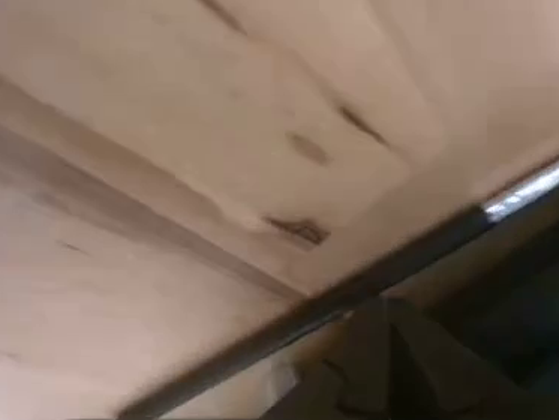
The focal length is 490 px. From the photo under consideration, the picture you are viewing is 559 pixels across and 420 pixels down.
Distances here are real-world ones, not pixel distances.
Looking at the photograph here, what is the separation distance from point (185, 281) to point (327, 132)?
0.041 m

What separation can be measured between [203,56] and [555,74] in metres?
0.065

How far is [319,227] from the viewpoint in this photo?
9.9cm

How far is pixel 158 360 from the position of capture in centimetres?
11.5

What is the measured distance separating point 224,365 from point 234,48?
8.4 centimetres

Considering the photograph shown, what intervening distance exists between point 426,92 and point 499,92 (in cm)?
1.6

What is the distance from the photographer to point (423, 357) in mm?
73

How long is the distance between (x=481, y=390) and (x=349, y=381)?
0.70 inches

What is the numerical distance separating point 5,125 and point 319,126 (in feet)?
0.143

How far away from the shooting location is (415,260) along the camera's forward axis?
4.47 inches

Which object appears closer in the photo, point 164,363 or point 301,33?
point 301,33

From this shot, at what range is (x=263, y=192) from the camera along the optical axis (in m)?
0.088

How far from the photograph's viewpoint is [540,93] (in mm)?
90

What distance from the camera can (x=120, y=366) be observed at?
0.112 metres

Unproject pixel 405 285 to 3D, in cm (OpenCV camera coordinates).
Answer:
(3.1, 1.9, 11.8)

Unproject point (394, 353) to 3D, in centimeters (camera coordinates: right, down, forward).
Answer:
(2.0, 2.5, 8.2)

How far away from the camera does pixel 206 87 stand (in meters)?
0.070

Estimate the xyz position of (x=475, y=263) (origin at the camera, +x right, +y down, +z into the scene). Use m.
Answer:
(0.050, 0.014, 0.119)

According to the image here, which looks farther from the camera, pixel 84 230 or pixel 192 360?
pixel 192 360

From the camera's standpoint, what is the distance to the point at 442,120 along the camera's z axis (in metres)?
0.088

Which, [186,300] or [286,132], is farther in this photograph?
[186,300]
